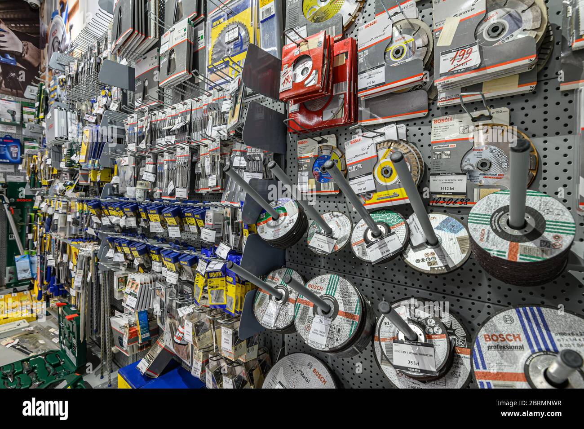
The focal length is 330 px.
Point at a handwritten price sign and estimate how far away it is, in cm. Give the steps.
Location: (460, 59)
Edges: (440, 66), (480, 52)
Size in pixels = √((480 - 440)² + (66 - 52)²) = 42 px
Physical size ≈ 7.1 cm
Depth = focal length × physical size / size in pixels = 330 × 7.1 / 42 = 55.8 cm
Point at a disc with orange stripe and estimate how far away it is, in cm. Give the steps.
Location: (453, 364)
Edges: (373, 343), (469, 356)
Size in pixels = √((469 - 373)² + (356 - 343)²) = 97 px
Physical size ≈ 16.7 cm
Depth = focal length × physical size / size in pixels = 330 × 16.7 / 97 = 56.8 cm
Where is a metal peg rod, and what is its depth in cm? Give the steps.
Location: (414, 196)
Edges: (394, 152), (435, 245)
Size in pixels = √((435 - 394)² + (245 - 152)²) = 102 px
Physical size ≈ 15.3 cm
Depth = focal length × physical size / size in pixels = 330 × 15.3 / 102 = 49.5 cm
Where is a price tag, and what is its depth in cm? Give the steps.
Location: (414, 357)
Edges: (393, 350), (435, 364)
Size in pixels = √((435 - 393)² + (364 - 350)²) = 44 px
Physical size ≈ 7.7 cm
Depth = focal length × physical size / size in pixels = 330 × 7.7 / 44 = 57.8 cm
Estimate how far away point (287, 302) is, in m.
0.779
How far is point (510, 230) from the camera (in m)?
0.447
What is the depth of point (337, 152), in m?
0.769
